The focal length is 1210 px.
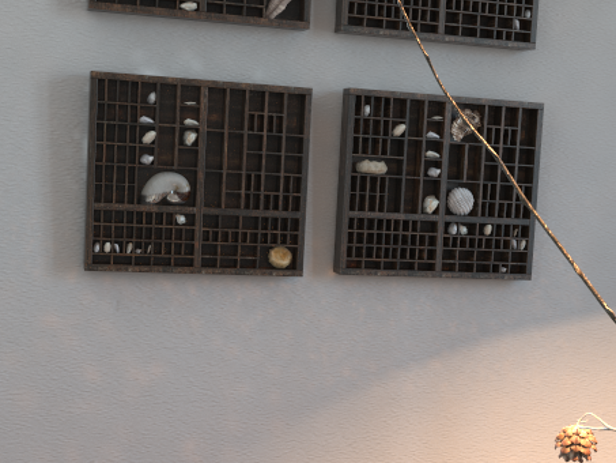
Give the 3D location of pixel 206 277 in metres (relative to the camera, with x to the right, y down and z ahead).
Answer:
(-0.22, 0.10, 2.69)

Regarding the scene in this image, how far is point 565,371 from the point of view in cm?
289

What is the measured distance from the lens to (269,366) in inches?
107

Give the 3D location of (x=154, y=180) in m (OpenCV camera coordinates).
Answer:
(-0.32, -0.11, 2.60)

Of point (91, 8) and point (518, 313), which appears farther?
point (518, 313)

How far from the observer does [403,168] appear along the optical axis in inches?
107

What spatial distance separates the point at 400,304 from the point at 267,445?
1.46 feet

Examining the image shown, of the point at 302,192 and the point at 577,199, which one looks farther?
the point at 577,199

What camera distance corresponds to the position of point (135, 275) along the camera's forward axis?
8.72ft

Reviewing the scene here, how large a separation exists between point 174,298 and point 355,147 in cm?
52

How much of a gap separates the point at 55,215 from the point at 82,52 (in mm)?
349

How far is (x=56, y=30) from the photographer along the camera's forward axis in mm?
2606

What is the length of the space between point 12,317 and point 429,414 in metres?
0.96

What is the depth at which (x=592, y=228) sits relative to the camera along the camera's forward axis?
2.90 m

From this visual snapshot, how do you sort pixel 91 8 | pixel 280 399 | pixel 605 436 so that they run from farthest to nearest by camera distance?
pixel 605 436 > pixel 280 399 > pixel 91 8

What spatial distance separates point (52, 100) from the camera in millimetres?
2610

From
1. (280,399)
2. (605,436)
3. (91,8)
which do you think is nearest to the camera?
(91,8)

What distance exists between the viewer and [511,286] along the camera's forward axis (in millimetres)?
2854

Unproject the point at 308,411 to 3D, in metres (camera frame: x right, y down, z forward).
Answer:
(0.00, 0.41, 2.75)

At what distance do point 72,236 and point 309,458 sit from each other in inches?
28.5

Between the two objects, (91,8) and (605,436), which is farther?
(605,436)

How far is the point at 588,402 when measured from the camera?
2.91 meters

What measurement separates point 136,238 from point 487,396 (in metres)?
0.91
